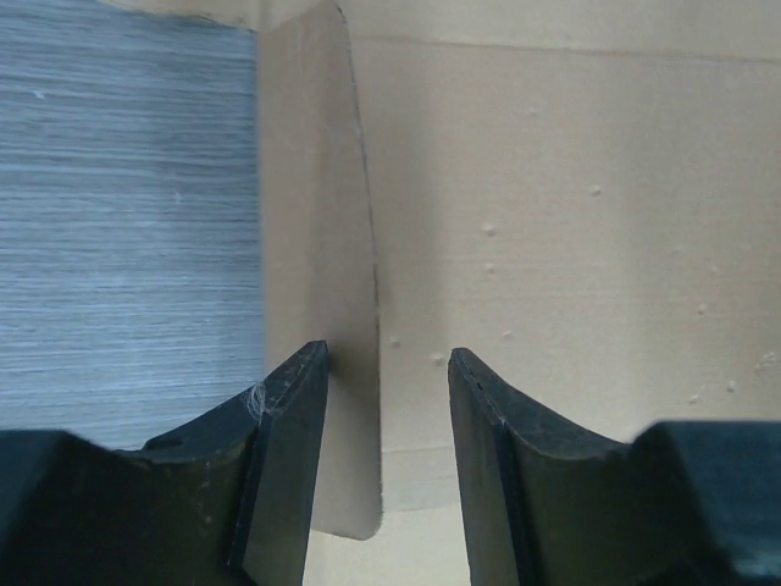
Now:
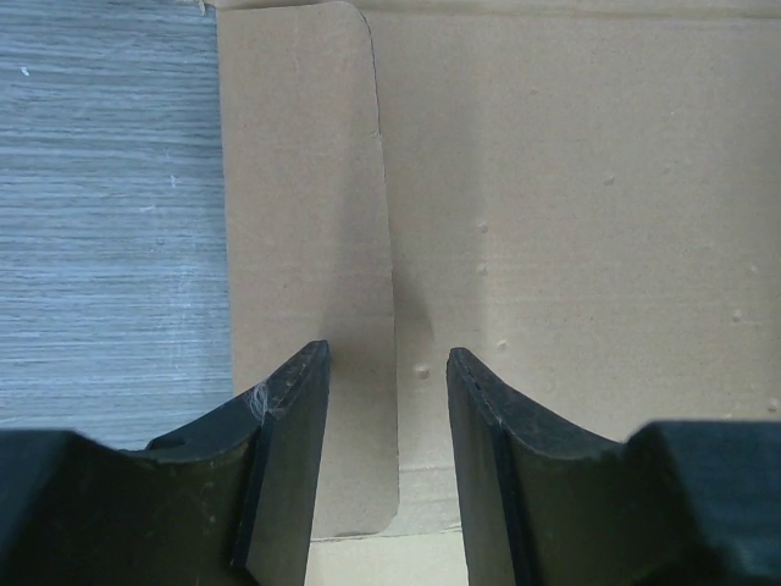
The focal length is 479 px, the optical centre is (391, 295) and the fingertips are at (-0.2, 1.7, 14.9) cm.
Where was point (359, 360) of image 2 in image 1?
[355, 360]
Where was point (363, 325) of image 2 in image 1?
[352, 322]
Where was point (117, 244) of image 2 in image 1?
[120, 256]
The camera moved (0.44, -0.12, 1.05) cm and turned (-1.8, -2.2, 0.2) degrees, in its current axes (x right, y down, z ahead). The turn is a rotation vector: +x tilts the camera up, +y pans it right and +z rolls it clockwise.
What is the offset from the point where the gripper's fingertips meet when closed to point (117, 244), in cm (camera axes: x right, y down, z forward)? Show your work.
Same point in image 1: (120, 256)
Lens distortion: small
Without the rotation = (120, 256) rotated by (1.8, 2.2, -0.2) degrees = (143, 243)
Shift in x = 143 - 117 = 26 px
Pixels from centre = 143 - 391 = -248 px
Depth = (focal length * move right - pixels from centre * move ahead) / shift = (479 * 0.44 - (-248) * 1.05) / 26 = (210.76 - (-260.4)) / 26 = 471.16 / 26 = 18.1 cm
Right of the camera = (x - centre x) * depth / focal length = (117 - 391) * 18.1 / 479 = -10.4 cm
Down from the camera = (y - centre y) * depth / focal length = (244 - 295) * 18.1 / 479 = -1.9 cm
From the fingertips = (right, down, depth) - fingertips = (-10.4, -1.9, 18.1) - (-0.2, 1.7, 14.9) = (-10.2, -3.6, 3.2) cm
Between the fingers? no
